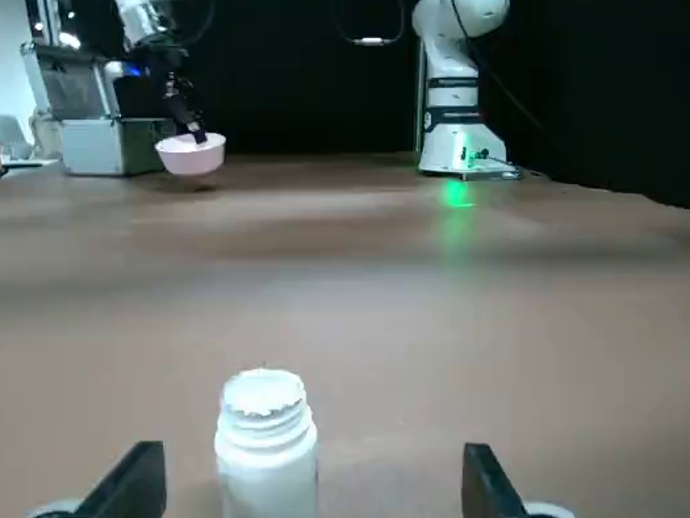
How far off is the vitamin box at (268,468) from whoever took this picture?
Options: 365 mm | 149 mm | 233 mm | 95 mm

149 mm

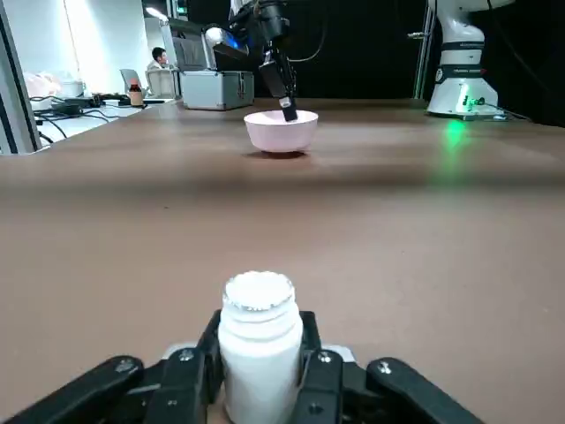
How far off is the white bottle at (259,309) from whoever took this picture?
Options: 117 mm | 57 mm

117 mm

